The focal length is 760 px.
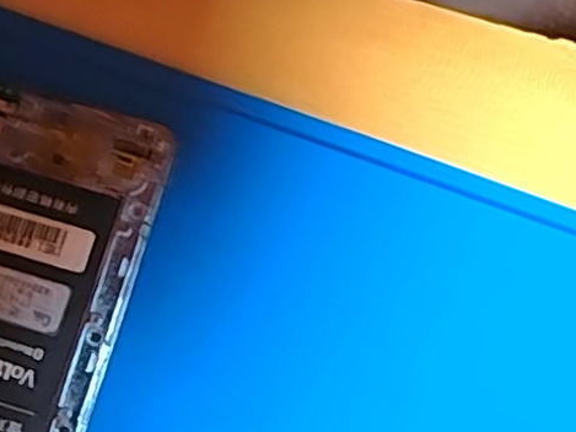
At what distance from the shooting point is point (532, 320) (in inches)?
7.96

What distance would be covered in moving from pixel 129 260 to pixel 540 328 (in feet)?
0.344

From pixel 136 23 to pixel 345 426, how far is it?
0.120 metres

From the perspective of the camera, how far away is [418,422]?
0.634 ft

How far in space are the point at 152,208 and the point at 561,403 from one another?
0.110 metres

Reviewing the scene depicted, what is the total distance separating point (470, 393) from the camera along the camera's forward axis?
0.196 meters

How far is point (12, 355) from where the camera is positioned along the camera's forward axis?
0.170m

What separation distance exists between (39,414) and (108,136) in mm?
70

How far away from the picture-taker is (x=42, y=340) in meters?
0.171

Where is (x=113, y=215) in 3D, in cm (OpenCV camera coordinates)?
(-4.2, 0.0, 18.1)

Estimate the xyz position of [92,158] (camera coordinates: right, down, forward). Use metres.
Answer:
(-0.048, -0.014, 0.185)

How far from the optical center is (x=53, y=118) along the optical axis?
0.188m

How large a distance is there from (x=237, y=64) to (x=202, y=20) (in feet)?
0.049

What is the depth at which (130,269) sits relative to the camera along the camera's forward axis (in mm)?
179

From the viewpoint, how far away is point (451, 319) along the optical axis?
20.3cm

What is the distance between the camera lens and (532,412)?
193 mm

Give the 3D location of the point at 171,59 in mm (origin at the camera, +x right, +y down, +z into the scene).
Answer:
(-32, -42, 209)
